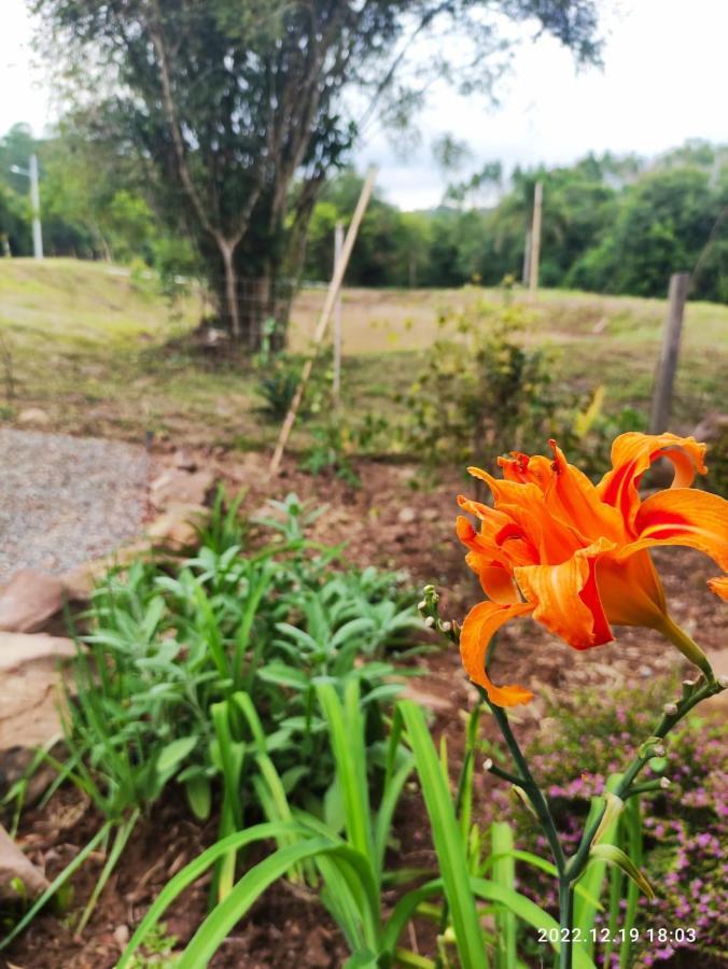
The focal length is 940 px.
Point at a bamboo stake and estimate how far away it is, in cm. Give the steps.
Pixel: (324, 318)
Opposite edges: (270, 475), (374, 167)
Span in the image = √((374 - 270)² + (475 - 167)²) = 325 px
Physical span ≈ 170.0 cm
Depth = focal length × physical span / span in the image = 940 × 170.0 / 325 = 491.7 cm
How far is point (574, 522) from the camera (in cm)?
145.7
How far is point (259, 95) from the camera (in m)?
4.077
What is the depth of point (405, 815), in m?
2.619
